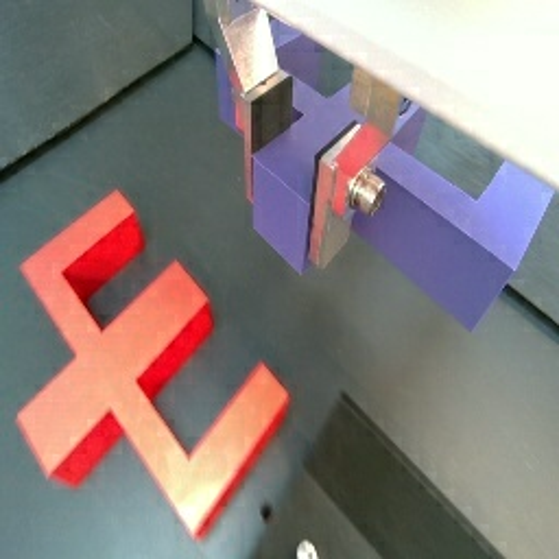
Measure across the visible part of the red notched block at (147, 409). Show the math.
Real size ≈ 15.5 cm
Edge pixels: (25, 264), (223, 500)
Apparent size = √((223 - 25)² + (500 - 264)²) = 308 px
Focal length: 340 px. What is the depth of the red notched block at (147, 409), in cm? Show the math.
Depth = focal length × real size / apparent size = 340 × 15.5 / 308 = 17.1 cm
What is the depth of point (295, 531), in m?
0.177
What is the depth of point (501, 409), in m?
0.219
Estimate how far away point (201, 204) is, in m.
0.270
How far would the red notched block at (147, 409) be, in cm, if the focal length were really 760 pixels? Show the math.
Depth = focal length × real size / apparent size = 760 × 15.5 / 308 = 38.2 cm
